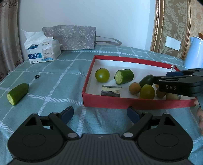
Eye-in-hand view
open gripper how much for the green round fruit seen at x=102, y=75? around 3.5 centimetres
If you measured straight from the grey paper bag seen at x=75, y=37 to the red box seen at x=126, y=102 with a ruler, what would you get? around 40.4 centimetres
What is the distance between the camera and the tissue box seen at x=42, y=50? around 30.7 centimetres
What depth does the camera see the red box seen at x=126, y=102 at? around 15.8 centimetres
In three-dimensional space, how far apart are the tissue box seen at x=42, y=50 and the green checked tablecloth seen at x=57, y=81? around 18.1 centimetres
